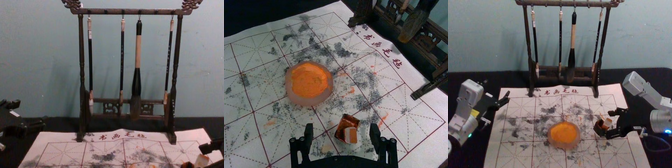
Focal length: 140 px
The range from the camera to the surface at (x=373, y=47) is 34.1cm.
The brown holder near (x=346, y=123) is at a depth of 20.7cm.
The surface at (x=302, y=95) lies at roughly 25.5cm from the camera.
The camera sees the block near (x=350, y=135) at a depth of 18.6cm.
Straight-line distance, the surface at (x=296, y=135) to the brown holder near (x=346, y=123): 9.1cm.
The distance from the camera to the surface at (x=296, y=135) is 23.1cm.
In this image, the surface at (x=383, y=64) is behind the surface at (x=333, y=141) by roughly 8.2cm.
